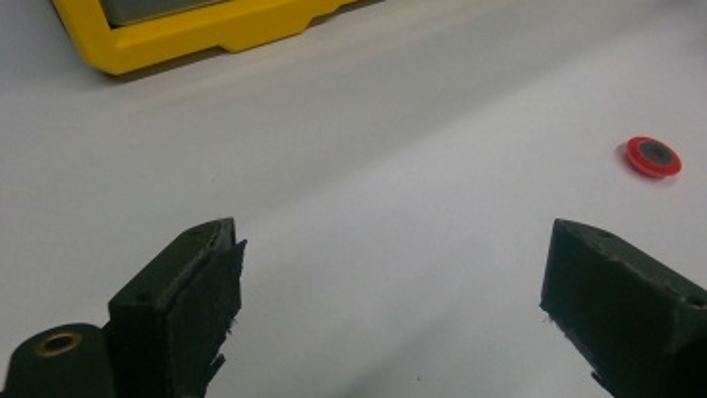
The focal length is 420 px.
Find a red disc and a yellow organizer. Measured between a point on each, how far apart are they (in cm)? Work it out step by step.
Red disc: at (651, 159), depth ≈ 22.1 cm
Yellow organizer: at (236, 24), depth ≈ 24.7 cm
Offset across the image ≈ 24.3 cm
Depth offset = 24.7 - 22.1 = 2.6 cm
Total distance = √(offset across the image² + depth offset²) = √(24.3² + 2.6²) = 24.4 cm
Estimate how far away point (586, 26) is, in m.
0.31
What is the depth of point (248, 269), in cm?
17.3
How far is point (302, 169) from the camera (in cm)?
20.9
